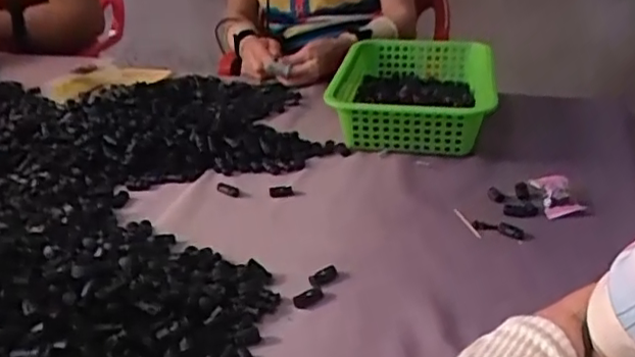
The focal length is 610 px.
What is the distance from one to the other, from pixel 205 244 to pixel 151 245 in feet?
0.178

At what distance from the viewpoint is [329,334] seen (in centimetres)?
52.7

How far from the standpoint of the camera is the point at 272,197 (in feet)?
2.401

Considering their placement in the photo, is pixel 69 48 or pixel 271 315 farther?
pixel 69 48

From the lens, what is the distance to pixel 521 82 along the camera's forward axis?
145.0 centimetres

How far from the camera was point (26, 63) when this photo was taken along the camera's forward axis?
3.672 feet

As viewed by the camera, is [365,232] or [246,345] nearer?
[246,345]

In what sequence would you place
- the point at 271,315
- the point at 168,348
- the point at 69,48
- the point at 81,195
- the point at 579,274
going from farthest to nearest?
the point at 69,48
the point at 81,195
the point at 579,274
the point at 271,315
the point at 168,348

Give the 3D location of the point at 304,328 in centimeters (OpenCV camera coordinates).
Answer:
(-1.1, 13.1, 53.4)

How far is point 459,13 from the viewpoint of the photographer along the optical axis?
1.323m

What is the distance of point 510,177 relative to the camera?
74.0 cm

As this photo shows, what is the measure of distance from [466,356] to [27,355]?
1.018 ft

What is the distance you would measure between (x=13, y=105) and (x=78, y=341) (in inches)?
22.75

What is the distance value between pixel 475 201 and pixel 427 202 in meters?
0.055

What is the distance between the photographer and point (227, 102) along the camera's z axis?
100.3 cm

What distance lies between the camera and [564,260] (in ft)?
2.102

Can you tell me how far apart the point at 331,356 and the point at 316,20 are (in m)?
0.841

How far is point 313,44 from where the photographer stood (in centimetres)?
108.4

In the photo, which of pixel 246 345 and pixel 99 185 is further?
pixel 99 185

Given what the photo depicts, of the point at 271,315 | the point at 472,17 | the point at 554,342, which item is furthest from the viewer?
the point at 472,17

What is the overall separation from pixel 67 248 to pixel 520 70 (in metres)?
1.183

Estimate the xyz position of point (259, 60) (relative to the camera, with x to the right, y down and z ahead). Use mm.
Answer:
(-101, -206, 1074)

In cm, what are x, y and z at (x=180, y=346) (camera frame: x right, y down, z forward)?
(-11.0, 13.4, 49.1)
